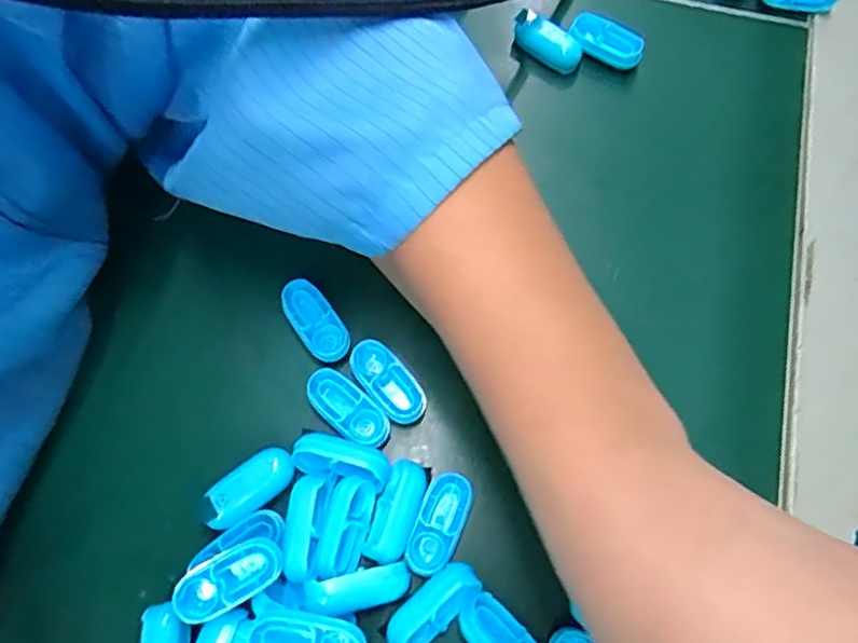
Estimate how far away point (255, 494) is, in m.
0.217
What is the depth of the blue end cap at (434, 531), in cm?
21.8
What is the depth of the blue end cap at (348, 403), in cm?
23.3
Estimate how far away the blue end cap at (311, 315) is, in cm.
24.5
